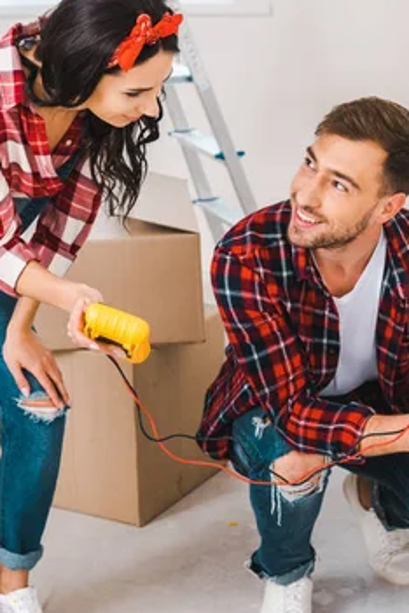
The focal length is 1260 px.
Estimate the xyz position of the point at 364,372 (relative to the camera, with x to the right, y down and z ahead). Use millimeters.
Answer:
(249, 103, 1958)

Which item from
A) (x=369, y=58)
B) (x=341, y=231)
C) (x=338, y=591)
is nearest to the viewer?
(x=341, y=231)

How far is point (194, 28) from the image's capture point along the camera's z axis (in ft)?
10.9

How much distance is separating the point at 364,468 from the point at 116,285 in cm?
61

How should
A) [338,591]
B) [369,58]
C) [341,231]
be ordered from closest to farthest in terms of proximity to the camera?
[341,231] → [338,591] → [369,58]

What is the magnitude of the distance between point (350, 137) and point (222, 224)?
49.9 inches

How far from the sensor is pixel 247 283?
71.5 inches

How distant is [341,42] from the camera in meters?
3.29

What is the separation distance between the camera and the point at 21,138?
67.7 inches

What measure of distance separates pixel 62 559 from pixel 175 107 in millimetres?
1216

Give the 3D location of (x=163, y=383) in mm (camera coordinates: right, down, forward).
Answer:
(-79, 147, 2413)

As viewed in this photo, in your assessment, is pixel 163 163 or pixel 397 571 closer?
pixel 397 571

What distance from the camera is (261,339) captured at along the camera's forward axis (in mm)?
1813

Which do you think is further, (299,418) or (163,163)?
(163,163)

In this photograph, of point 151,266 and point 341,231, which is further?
point 151,266

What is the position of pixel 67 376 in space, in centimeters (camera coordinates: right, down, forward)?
(-26, 13, 238)

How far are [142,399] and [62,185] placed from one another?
0.63 m

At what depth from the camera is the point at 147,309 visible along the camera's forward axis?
2.34 m

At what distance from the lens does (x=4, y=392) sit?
1.90m

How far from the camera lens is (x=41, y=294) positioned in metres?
1.72

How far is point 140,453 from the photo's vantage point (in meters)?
2.36

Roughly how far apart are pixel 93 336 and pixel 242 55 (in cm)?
187

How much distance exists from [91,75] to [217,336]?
110 cm
